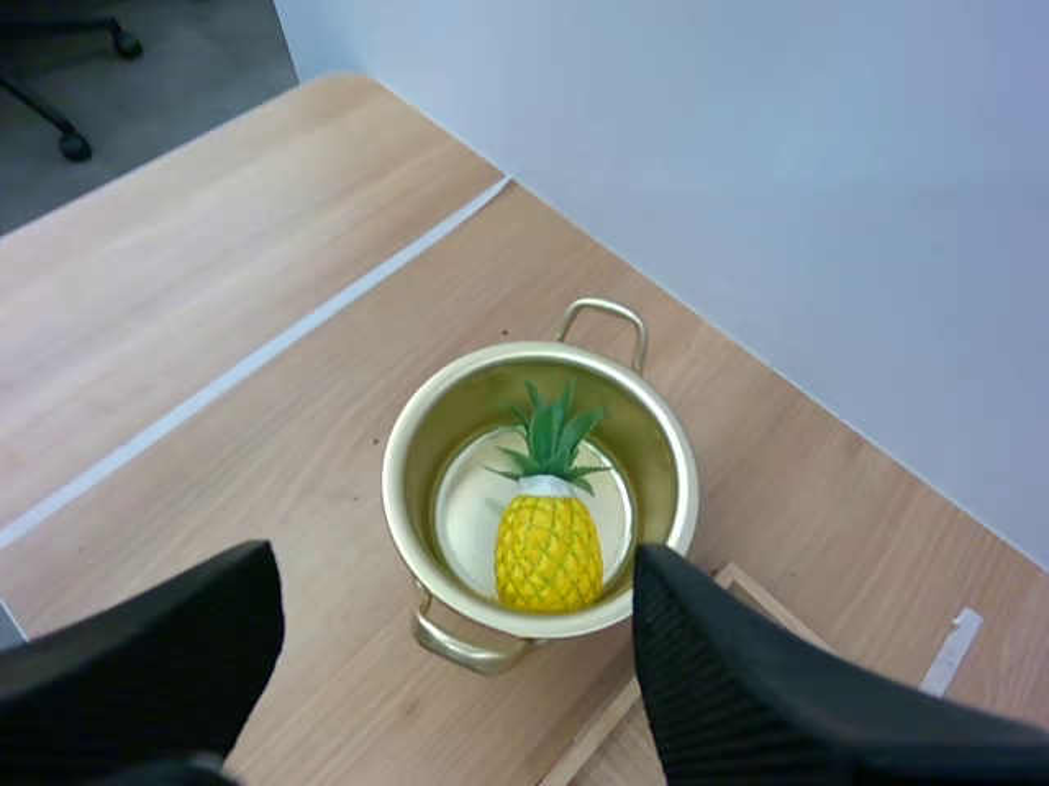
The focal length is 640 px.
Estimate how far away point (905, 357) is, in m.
0.37
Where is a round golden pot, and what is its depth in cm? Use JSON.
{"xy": [443, 503], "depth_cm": 38.7}
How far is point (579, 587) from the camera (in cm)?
32.3
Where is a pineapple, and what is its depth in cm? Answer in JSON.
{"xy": [548, 547], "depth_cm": 32.6}
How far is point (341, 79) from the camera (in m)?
0.58
